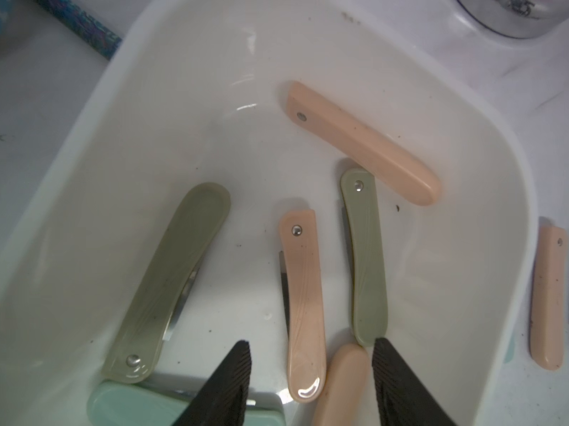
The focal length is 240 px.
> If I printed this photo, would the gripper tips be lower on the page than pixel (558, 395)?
No.
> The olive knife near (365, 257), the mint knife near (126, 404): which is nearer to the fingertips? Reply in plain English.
It would be the olive knife.
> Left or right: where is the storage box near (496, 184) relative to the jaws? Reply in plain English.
From what I can see, right.
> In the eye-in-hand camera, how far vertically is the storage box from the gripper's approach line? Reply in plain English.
I'd say 50mm up.
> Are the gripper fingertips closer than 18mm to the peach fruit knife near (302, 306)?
no
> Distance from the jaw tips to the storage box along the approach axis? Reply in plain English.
I'd say 41mm.
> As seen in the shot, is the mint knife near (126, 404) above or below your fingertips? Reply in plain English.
In the shot, the mint knife near (126, 404) is below the fingertips.
